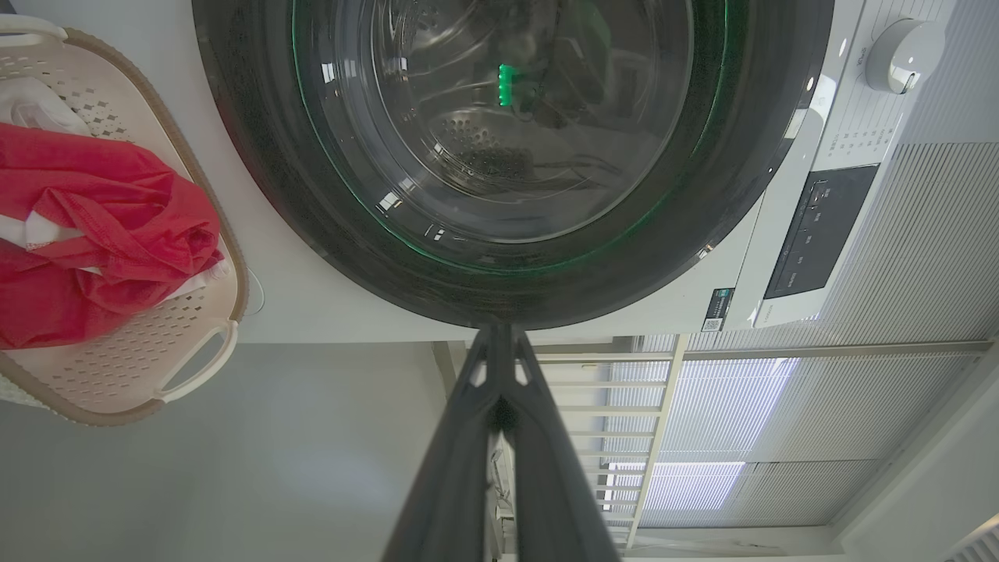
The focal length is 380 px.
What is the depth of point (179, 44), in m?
0.334
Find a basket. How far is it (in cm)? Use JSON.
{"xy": [98, 379], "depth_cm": 35.5}
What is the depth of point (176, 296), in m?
0.442
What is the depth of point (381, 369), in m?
1.228
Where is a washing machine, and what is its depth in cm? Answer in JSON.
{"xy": [581, 168], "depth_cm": 39.1}
